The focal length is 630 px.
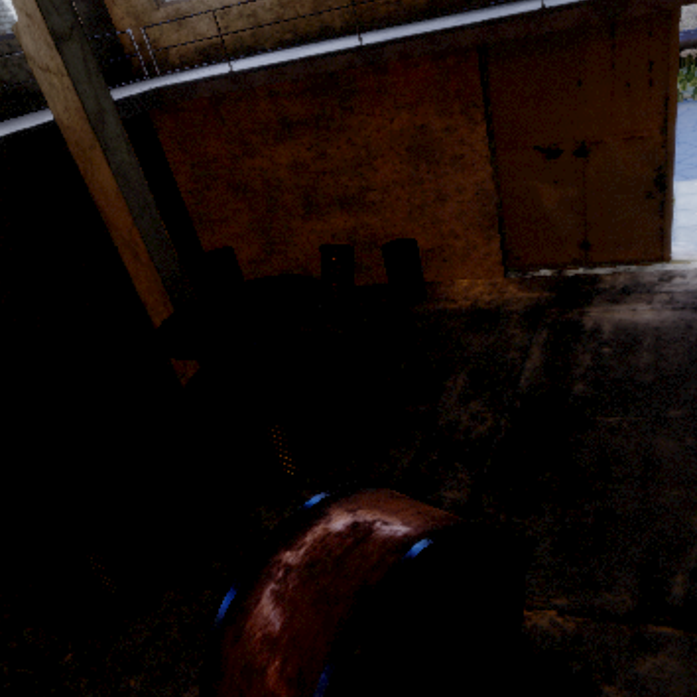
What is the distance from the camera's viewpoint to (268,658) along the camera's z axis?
3181 millimetres

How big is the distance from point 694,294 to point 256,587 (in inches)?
325

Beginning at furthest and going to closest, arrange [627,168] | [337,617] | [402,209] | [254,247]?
[254,247]
[402,209]
[627,168]
[337,617]

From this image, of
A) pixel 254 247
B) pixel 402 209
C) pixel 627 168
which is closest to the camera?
pixel 627 168

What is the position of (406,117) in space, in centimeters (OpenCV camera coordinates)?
(100, -365, 1062)

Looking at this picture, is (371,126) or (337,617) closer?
(337,617)

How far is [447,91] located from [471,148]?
90 cm

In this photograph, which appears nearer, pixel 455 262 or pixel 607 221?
pixel 607 221

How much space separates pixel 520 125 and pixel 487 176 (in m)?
0.90

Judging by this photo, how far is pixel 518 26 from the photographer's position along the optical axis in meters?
7.17

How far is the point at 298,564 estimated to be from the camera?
3.44m

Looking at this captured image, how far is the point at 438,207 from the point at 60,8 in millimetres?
5967

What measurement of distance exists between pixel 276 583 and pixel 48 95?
21.1 ft

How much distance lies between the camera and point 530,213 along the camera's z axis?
10794 millimetres

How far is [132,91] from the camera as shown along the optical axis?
9.49m

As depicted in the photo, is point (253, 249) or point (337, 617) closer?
point (337, 617)

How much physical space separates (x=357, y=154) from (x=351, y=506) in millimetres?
8612

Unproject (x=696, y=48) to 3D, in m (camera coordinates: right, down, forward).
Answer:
(14.04, -11.93, 25.51)

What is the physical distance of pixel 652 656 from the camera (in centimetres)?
435

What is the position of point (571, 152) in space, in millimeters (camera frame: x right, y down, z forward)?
(3571, -3047, 10054)

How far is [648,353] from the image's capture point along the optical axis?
26.2ft

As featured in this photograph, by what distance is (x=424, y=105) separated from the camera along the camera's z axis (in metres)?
10.4

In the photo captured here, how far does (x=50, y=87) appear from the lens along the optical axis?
7.56 m
